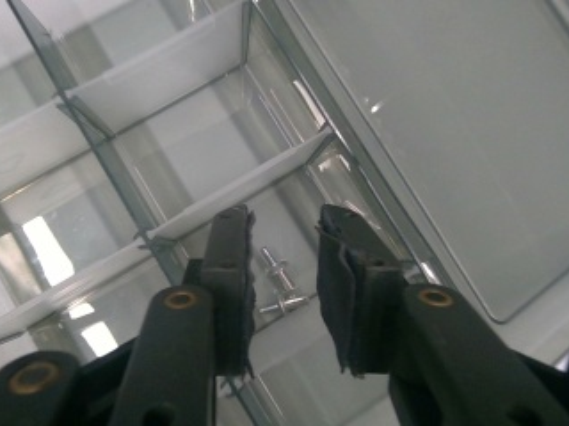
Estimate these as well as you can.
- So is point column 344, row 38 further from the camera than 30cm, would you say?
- No.
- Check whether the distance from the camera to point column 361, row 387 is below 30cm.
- Yes.
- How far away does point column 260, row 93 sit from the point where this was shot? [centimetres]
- 15.6cm.
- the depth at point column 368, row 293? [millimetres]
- 77mm.
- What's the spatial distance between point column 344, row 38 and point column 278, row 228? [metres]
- 0.078m.
